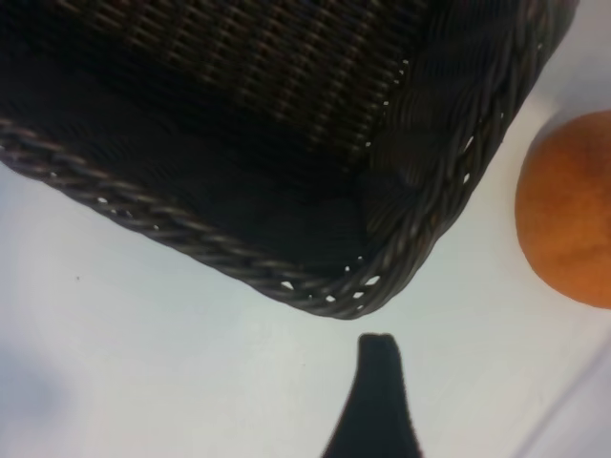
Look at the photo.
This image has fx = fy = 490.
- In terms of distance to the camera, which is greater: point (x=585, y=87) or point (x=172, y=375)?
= point (x=172, y=375)
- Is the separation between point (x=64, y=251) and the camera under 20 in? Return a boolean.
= True
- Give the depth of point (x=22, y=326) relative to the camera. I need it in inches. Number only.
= 10.1
